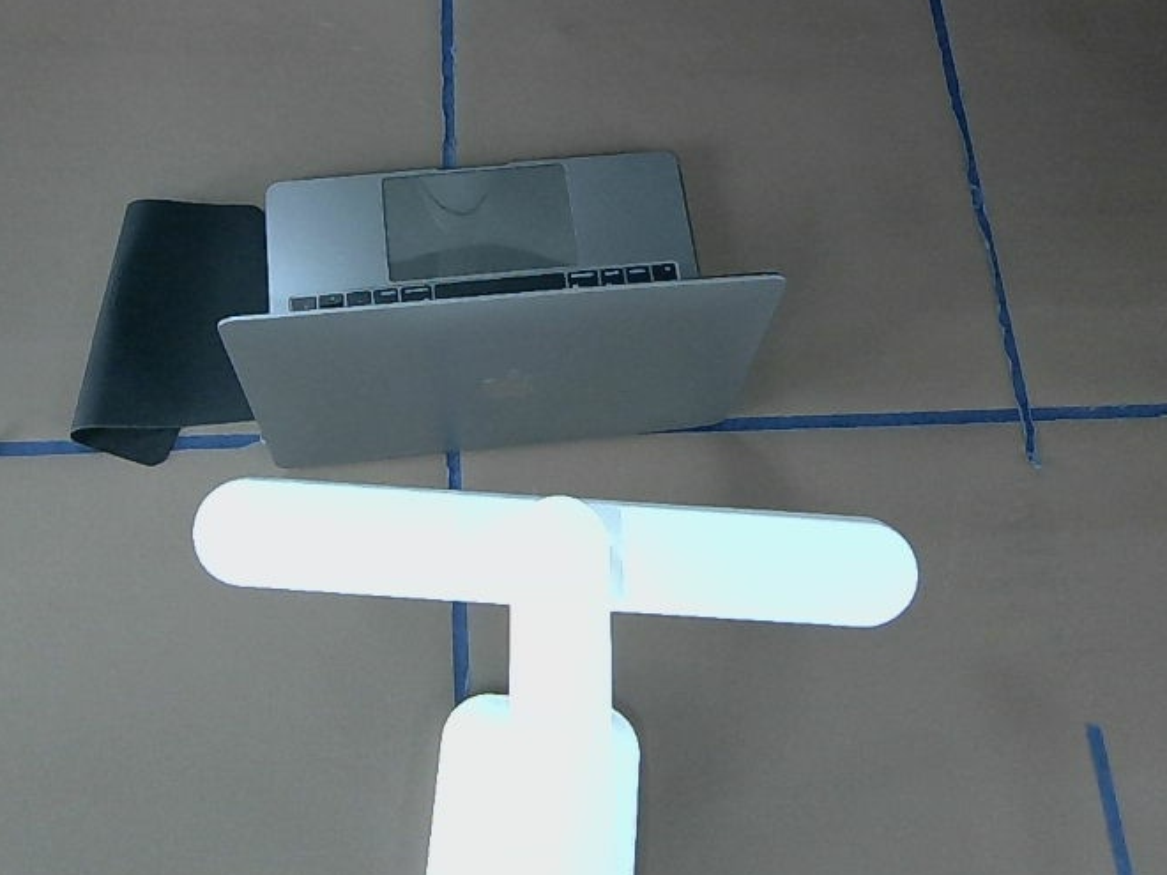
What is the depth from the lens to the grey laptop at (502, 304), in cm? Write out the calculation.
Edges: (489, 162), (516, 446)
Physical size: about 21.6 cm
Size in the image = sqrt((516 - 489)^2 + (446 - 162)^2) = 285 px
Focal length: about 1220 px
Distance = focal length * physical size / size in the image = 1220 * 21.6 / 285 = 92.5 cm
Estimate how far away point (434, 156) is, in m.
0.921
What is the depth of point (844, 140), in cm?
94.7
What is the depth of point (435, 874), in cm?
70.8
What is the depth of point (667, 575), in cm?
46.6
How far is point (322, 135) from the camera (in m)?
0.925
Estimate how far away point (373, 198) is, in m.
0.896
